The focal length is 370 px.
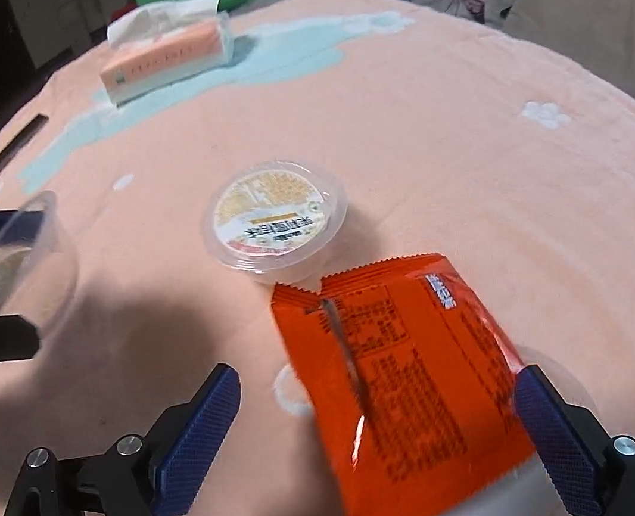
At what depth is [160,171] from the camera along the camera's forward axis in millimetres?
265

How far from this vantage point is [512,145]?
0.222 metres

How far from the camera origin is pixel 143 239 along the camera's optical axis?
0.734 ft

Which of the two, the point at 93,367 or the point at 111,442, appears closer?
the point at 111,442

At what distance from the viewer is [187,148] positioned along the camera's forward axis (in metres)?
0.277

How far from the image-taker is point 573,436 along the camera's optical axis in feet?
0.206

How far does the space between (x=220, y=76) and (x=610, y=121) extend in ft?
1.270

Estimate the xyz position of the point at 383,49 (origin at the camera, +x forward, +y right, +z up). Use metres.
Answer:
(0.334, 0.061, 0.218)

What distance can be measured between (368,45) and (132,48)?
0.275m

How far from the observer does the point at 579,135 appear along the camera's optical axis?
220 millimetres

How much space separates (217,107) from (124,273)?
0.180 metres

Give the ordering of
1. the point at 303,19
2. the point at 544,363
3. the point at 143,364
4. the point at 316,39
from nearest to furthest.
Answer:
1. the point at 544,363
2. the point at 143,364
3. the point at 316,39
4. the point at 303,19

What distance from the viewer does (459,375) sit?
11.6 cm

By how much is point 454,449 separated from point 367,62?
33.3cm

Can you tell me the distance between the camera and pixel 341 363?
0.123m

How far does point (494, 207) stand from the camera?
7.57 inches

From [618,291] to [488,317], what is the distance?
9.1 cm

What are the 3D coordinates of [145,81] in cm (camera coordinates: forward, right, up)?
(36.2, -20.9, 20.3)

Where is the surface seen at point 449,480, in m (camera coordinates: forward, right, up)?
(0.095, 0.039, -0.071)

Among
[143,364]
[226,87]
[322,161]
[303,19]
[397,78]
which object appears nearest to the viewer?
[143,364]

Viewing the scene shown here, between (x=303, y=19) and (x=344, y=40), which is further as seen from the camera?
(x=303, y=19)

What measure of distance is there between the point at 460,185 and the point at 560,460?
0.172 meters
